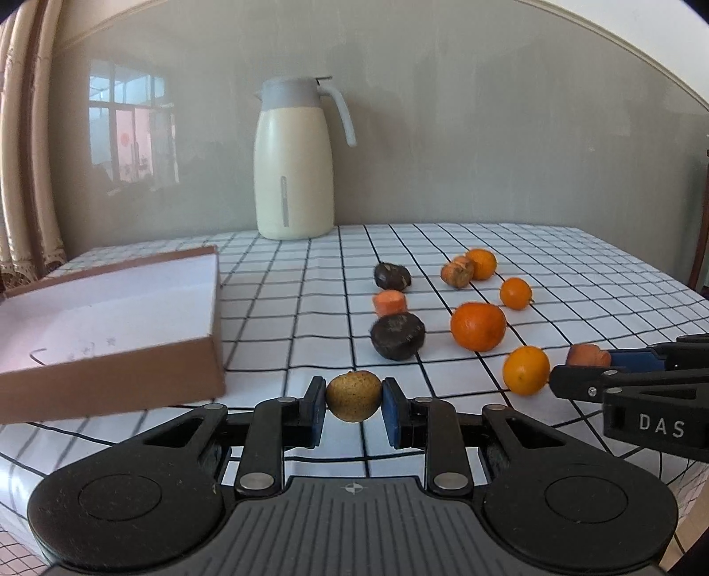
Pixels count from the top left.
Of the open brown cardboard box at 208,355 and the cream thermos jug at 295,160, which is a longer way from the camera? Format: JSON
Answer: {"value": "cream thermos jug"}
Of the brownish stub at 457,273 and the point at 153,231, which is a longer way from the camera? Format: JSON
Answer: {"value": "point at 153,231"}
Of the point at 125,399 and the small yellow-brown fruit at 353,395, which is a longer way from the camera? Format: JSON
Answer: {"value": "point at 125,399"}
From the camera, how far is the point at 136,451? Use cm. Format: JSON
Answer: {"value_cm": 6.1}
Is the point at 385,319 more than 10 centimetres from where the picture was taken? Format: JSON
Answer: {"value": true}
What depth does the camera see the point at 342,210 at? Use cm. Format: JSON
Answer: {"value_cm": 61.2}
